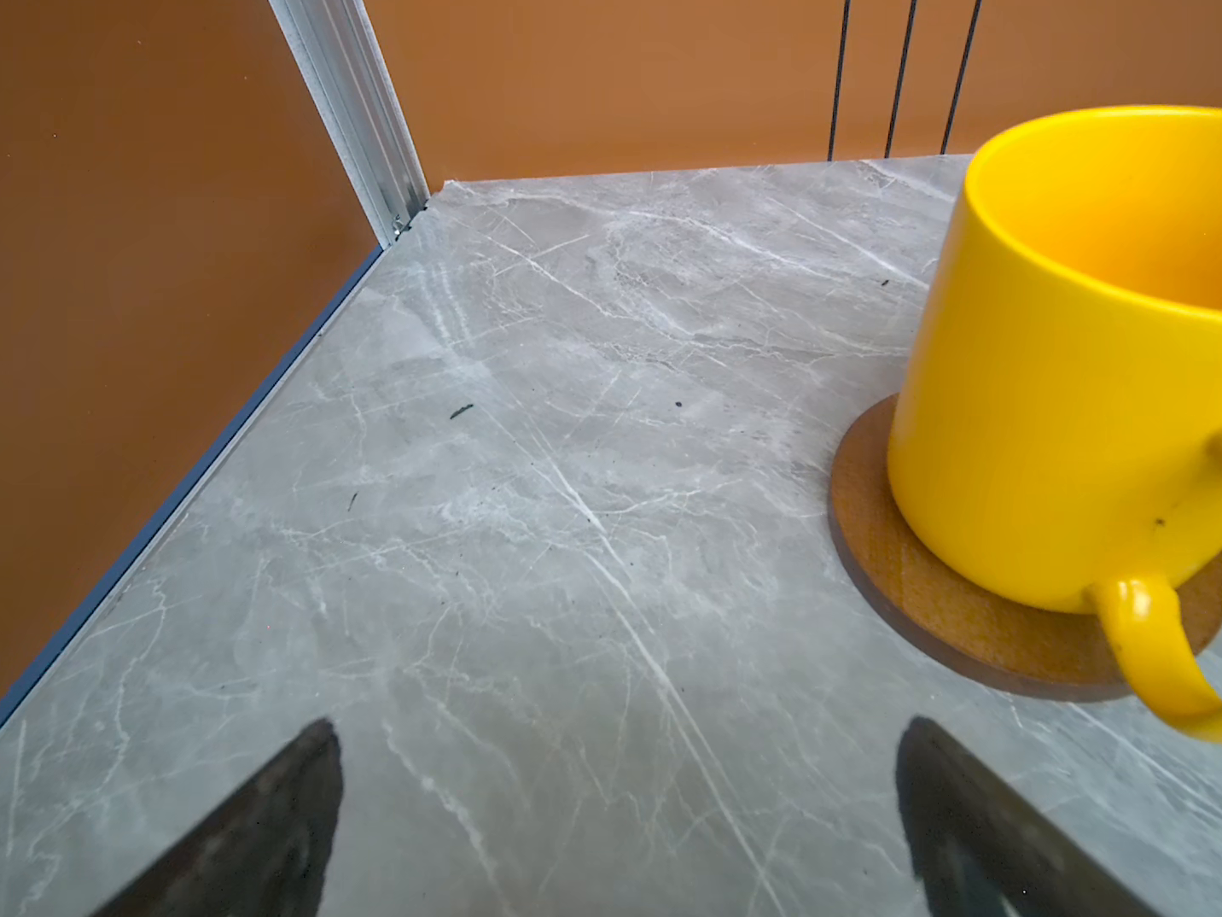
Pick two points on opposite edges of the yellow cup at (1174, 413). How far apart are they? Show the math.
Actual span ≈ 12.9 cm
Endpoints: (1174, 108), (1174, 726)
Span in the image = 726 − 108 = 618 px
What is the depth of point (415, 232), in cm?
39.8
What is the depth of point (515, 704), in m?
0.177
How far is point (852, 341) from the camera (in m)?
0.264
